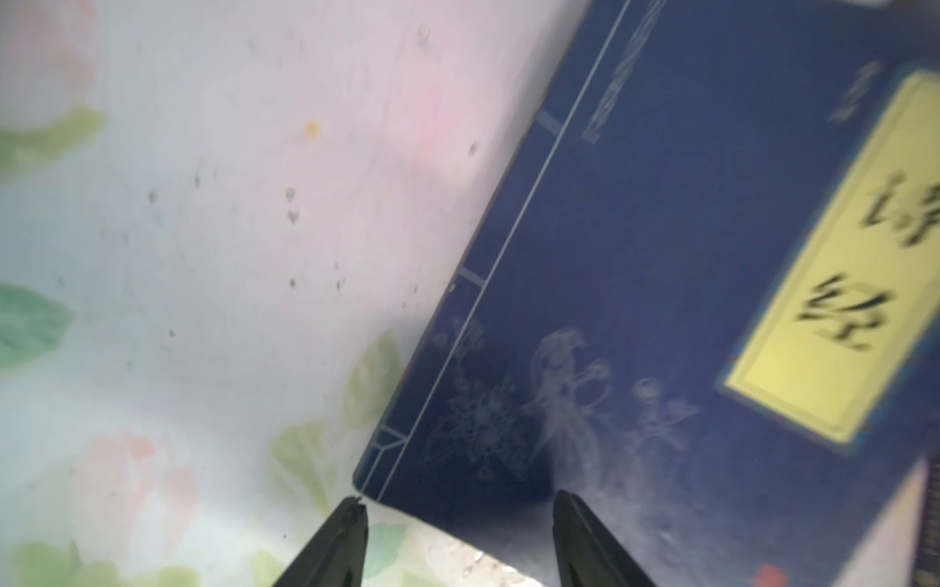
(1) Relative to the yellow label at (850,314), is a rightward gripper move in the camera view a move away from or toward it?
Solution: toward
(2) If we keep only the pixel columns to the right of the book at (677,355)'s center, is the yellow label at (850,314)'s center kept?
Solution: yes
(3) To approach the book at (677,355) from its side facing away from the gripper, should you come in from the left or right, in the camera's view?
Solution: right
